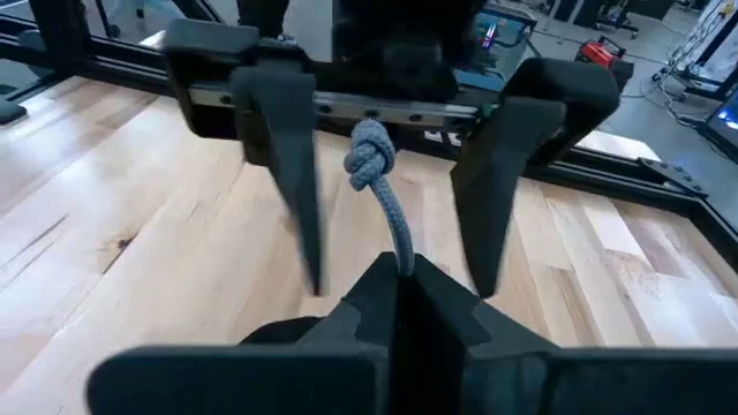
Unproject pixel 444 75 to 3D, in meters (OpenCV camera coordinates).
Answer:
(0.033, -0.059, 0.166)

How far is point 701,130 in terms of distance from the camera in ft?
10.59

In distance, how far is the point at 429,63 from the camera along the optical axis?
0.529 ft

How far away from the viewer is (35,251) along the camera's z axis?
0.25 metres

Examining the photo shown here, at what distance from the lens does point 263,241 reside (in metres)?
0.29

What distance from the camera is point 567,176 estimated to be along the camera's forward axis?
43.6 cm

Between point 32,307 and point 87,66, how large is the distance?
1.025ft

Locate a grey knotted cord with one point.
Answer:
[371, 156]

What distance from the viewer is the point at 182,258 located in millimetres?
265

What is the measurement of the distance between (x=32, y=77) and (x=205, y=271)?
0.33 meters

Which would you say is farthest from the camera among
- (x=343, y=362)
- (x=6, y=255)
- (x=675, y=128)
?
(x=675, y=128)

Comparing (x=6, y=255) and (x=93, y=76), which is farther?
(x=93, y=76)

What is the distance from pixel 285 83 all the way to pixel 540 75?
0.335 ft

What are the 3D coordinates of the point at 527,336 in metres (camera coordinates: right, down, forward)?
(0.026, 0.021, 0.061)

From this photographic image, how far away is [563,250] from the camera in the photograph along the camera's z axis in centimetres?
34.8

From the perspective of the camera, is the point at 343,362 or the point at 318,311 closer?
the point at 343,362

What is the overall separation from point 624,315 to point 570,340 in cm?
6.7

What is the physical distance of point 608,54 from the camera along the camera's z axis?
2.84 meters
